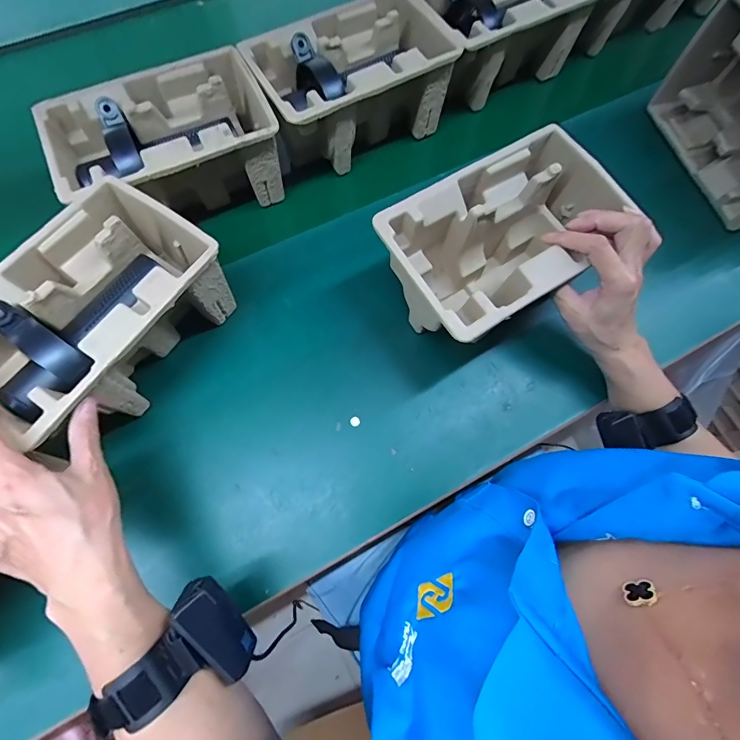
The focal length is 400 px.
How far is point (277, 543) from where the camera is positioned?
37.6cm

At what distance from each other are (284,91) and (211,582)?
1.754 ft

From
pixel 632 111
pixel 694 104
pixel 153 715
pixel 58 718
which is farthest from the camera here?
pixel 632 111

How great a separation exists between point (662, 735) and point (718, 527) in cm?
9.4

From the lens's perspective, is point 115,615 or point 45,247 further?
point 45,247

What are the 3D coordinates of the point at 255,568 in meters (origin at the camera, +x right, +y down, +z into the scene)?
(-0.106, 0.185, 0.368)

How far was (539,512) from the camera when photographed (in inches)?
9.72

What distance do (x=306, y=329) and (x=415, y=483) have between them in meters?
0.206

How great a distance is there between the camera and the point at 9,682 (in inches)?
13.33

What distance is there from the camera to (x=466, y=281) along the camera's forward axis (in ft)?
1.468

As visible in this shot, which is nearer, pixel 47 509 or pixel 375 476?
pixel 47 509

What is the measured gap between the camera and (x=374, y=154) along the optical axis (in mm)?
552

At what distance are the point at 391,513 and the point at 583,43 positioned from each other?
2.311ft

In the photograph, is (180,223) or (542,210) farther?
(542,210)

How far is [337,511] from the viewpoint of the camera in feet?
1.260

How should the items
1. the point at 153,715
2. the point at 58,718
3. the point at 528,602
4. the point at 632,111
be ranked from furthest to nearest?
the point at 632,111 > the point at 58,718 > the point at 153,715 > the point at 528,602

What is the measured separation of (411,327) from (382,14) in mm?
388

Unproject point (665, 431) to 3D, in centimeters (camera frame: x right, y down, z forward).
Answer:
(28.3, 5.9, 37.8)

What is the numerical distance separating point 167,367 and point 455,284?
0.333m

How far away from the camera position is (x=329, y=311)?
45.0 centimetres

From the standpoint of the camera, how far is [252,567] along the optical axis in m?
0.368

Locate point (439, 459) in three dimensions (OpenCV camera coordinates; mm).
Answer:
(71, 91, 404)

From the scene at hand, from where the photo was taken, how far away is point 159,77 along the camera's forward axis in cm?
43.0
